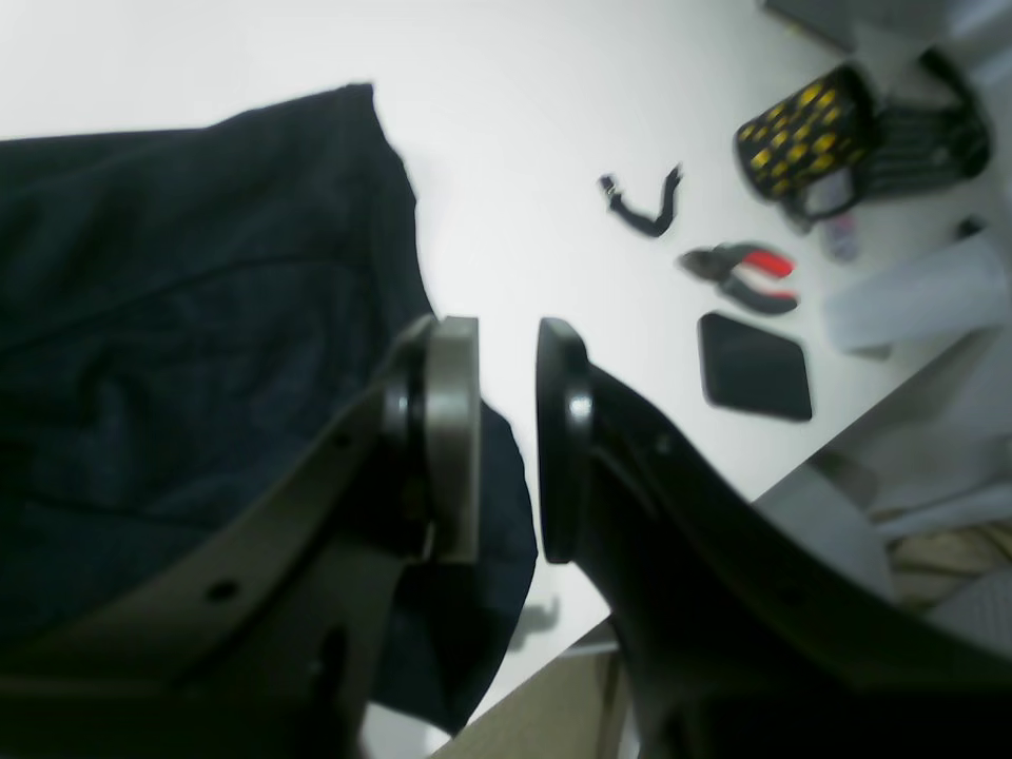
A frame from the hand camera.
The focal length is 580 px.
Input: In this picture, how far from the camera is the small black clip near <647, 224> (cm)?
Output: Estimated at 46.0 cm.
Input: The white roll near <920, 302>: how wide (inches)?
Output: About 2.9 in, judging by the image.
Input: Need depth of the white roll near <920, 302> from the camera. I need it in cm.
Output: Approximately 55.1 cm.
